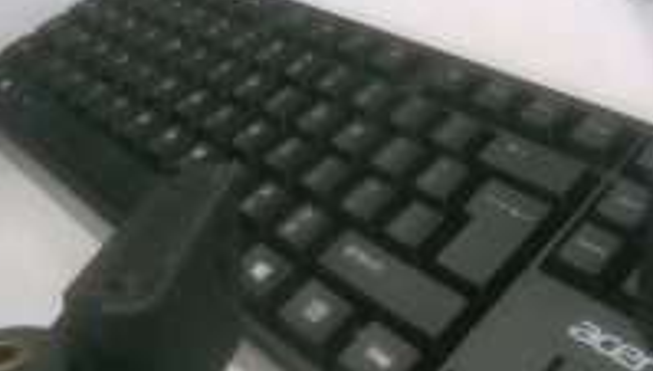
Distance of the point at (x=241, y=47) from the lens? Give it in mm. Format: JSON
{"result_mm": 299}
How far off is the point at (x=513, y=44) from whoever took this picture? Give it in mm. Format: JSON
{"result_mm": 294}
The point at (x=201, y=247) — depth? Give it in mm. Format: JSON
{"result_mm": 86}
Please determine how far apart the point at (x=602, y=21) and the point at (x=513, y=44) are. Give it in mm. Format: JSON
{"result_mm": 39}
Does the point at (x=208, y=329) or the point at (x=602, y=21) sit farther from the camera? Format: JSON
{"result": "point at (x=602, y=21)"}
